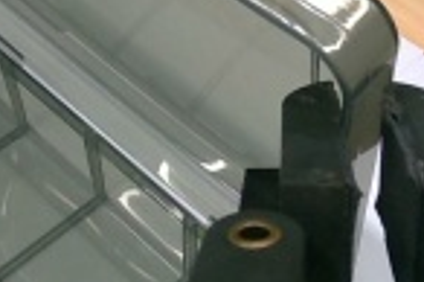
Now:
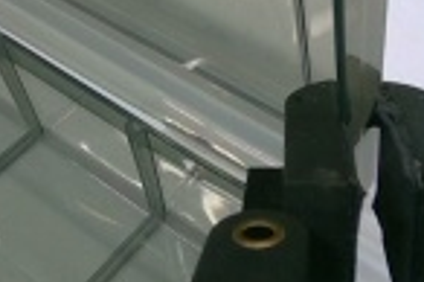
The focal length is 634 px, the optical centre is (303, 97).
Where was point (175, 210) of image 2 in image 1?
hidden
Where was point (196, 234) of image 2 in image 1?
out of view
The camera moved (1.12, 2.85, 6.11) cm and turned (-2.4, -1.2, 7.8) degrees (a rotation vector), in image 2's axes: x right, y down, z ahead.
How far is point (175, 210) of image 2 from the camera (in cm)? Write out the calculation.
Match in image 1: hidden, so can't triangulate
Depth ≈ 16.6 cm
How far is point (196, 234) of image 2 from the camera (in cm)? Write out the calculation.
Match in image 1: out of view, so can't triangulate
Depth ≈ 16.5 cm
